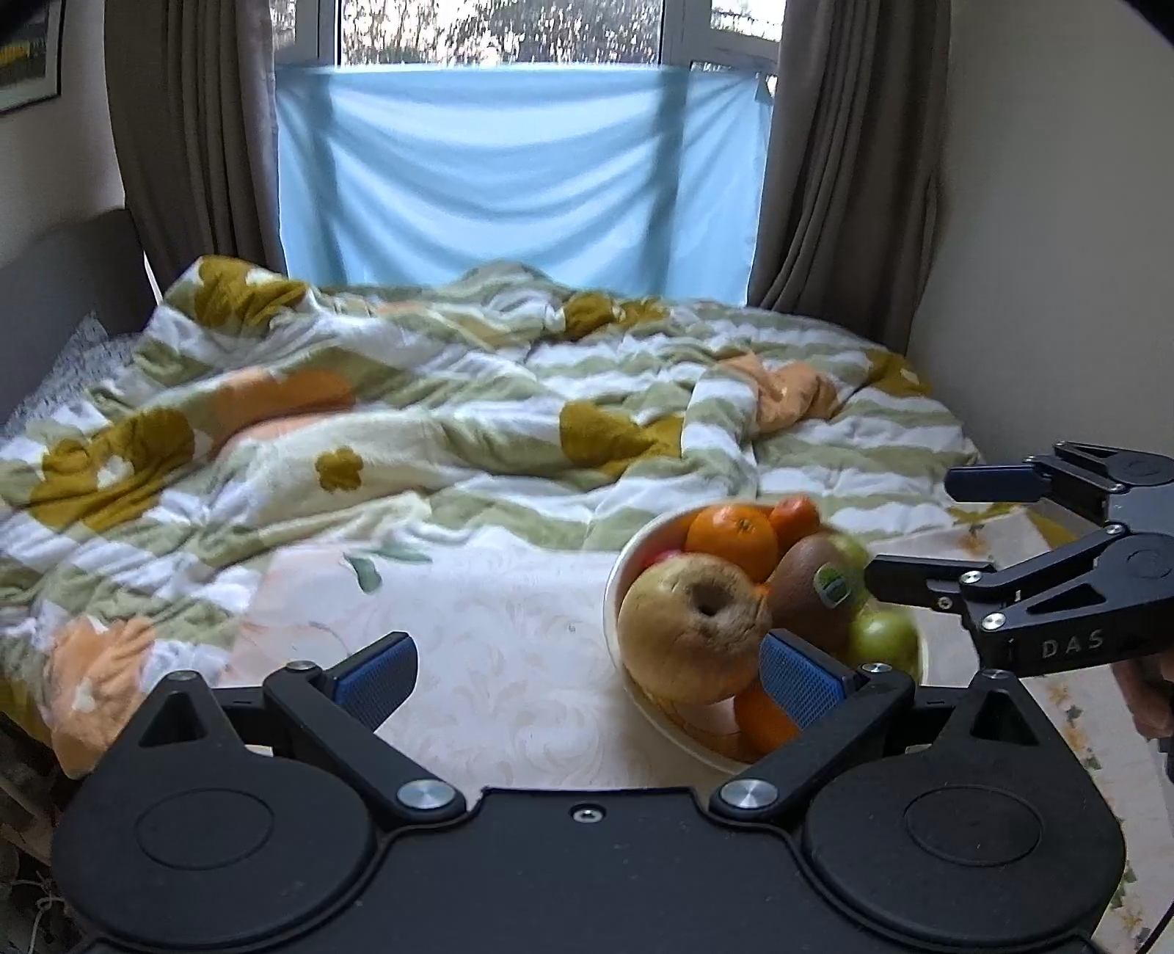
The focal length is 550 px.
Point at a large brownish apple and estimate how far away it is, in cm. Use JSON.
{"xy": [695, 621], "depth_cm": 22.8}
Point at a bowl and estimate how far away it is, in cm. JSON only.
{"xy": [706, 733], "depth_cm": 24.9}
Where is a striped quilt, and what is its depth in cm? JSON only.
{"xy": [275, 412], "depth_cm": 73.2}
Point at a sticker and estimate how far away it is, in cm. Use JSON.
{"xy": [833, 588], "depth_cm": 25.3}
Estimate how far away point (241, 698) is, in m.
0.09
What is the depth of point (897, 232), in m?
1.11
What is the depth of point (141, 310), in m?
1.03
